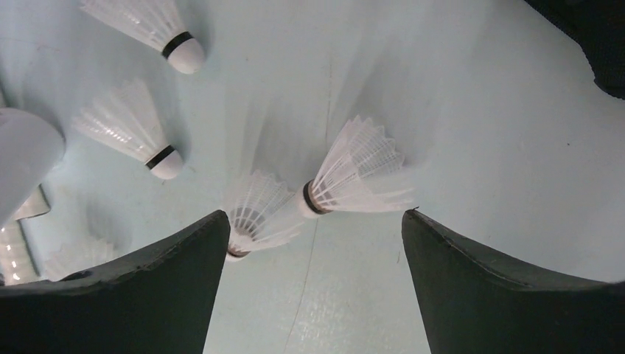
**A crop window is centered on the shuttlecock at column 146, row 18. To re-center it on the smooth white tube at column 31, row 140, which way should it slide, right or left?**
left

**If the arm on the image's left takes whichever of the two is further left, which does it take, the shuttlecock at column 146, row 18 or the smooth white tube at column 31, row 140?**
the smooth white tube

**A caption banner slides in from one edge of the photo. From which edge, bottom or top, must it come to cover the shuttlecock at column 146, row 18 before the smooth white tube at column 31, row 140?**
top

